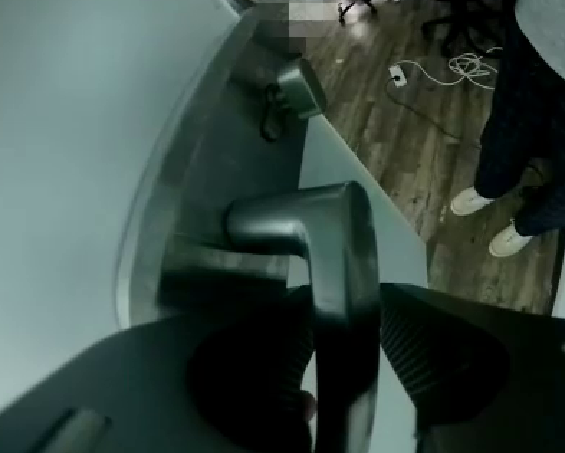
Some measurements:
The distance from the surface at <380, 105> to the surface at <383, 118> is 11.5 cm.
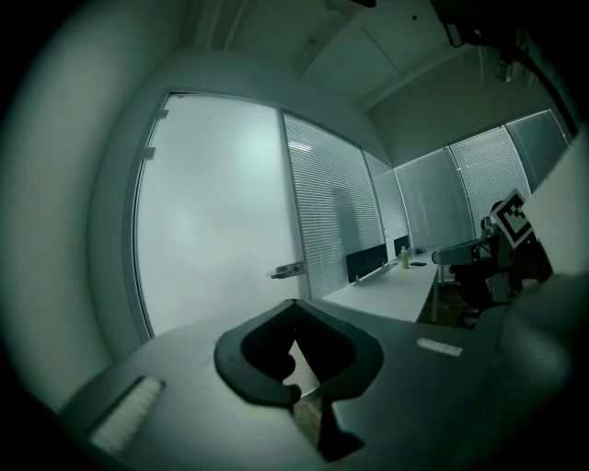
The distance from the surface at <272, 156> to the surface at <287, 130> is 35.3 cm.
